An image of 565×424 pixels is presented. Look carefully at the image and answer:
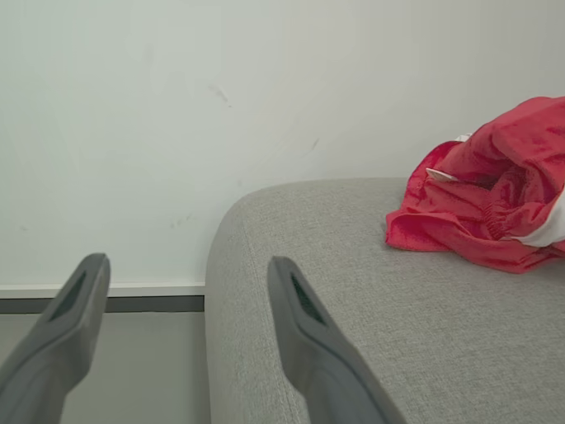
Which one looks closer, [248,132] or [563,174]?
[563,174]

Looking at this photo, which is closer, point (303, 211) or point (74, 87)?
point (303, 211)

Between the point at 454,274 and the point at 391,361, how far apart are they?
4.35 inches

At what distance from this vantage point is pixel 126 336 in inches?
28.21

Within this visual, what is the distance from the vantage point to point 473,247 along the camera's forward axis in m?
0.361

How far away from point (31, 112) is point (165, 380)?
495 mm

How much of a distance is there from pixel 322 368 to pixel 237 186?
63.7 cm

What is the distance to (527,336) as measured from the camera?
296 millimetres

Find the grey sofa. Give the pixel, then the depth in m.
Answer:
(408,375), 0.269 m

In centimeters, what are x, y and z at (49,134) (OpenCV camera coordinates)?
(-37.4, -13.0, 59.6)

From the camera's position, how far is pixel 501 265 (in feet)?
1.172

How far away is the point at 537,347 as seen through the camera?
288 millimetres

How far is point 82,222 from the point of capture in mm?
672

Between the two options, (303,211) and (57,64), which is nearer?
(303,211)

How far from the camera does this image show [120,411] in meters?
0.576

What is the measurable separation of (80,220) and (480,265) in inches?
23.83

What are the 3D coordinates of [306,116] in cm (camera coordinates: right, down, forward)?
(3.4, -15.2, 67.5)

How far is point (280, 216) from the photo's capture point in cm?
46.6
